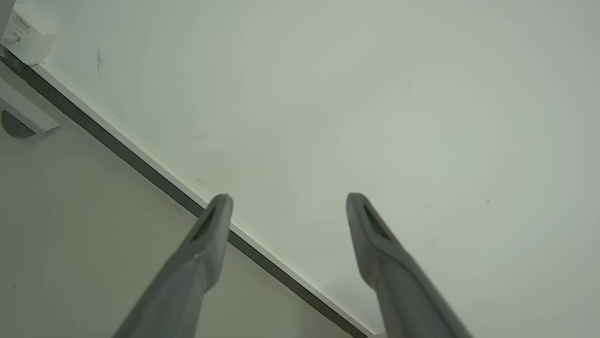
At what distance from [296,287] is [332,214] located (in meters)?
0.291

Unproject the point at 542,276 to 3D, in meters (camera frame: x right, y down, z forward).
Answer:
(0.683, 0.304, 0.795)

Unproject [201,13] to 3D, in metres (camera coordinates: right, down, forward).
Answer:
(-0.194, -0.306, 0.549)

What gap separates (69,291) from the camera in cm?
43.8

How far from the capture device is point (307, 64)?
58.4 cm

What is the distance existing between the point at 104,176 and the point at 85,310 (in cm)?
30.6

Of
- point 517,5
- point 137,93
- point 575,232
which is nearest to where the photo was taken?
point 517,5

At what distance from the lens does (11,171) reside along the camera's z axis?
47.9cm

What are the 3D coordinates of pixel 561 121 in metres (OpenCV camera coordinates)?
(0.554, -0.100, 0.610)

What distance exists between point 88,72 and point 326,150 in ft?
1.869

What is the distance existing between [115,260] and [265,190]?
1.189ft

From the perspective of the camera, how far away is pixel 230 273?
0.732 m

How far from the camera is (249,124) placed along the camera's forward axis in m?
0.644

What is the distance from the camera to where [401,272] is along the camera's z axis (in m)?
0.073

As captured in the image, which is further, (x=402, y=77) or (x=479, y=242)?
(x=479, y=242)

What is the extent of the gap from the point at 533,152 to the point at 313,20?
55.9 cm

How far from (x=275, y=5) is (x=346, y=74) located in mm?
190

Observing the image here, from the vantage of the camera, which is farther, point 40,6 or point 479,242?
point 479,242

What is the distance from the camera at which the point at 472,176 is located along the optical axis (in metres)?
0.677

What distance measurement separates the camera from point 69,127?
62.9 cm

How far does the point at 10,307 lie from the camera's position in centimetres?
36.6

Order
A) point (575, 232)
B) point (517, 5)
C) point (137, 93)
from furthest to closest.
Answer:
point (575, 232), point (137, 93), point (517, 5)

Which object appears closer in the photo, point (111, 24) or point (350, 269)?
point (111, 24)
